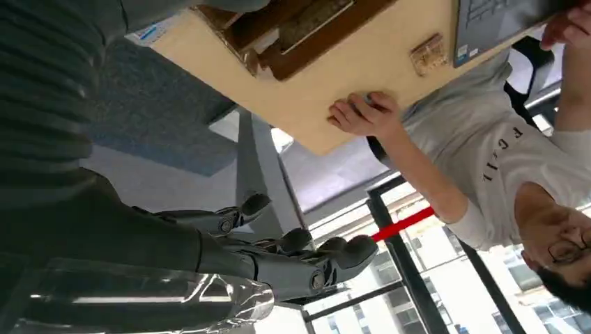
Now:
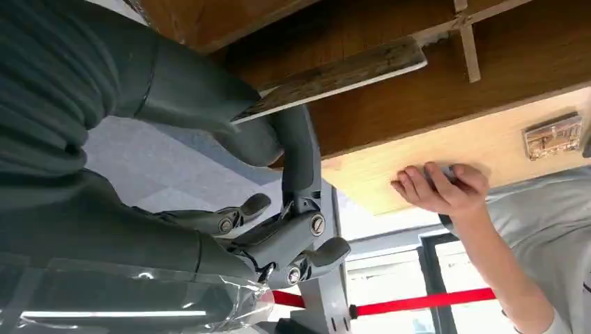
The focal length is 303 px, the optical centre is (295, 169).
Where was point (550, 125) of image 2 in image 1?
[424, 45]
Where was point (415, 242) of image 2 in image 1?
[364, 197]
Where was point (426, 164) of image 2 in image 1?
[349, 96]
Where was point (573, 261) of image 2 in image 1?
[473, 160]
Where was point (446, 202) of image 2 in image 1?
[370, 123]
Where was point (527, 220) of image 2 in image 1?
[439, 139]
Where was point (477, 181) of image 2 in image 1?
[389, 102]
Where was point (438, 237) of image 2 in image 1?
[382, 187]
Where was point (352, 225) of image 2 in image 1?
[305, 195]
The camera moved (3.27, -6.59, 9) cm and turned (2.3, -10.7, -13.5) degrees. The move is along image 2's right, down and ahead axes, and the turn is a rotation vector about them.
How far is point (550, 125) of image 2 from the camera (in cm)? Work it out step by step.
Match in image 1: (424, 45)
Lens distortion: small
With the camera's turn undone = (424, 45) rotated by (-2.3, 10.7, 13.5) degrees = (522, 89)
Disparity in y = 89 − 125 = -36 px
Pixels from centre = 89 − 169 = -80 px
Depth = (focal length × move down − pixels from centre × move ahead) / disparity = (303 × (-6.59) − (-80) × 9) / (-36) = (-1996.77 − (-720)) / (-36) = -1276.77 / (-36) = 35.5 cm
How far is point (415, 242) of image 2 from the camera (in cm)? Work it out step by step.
Match in image 1: (364, 197)
Lens distortion: small
With the camera's turn undone = (364, 197) rotated by (-2.3, 10.7, 13.5) degrees = (416, 235)
Disparity in y = 235 − 242 = -7 px, too small to triangulate
Depth by eye ≈ 319.6 cm
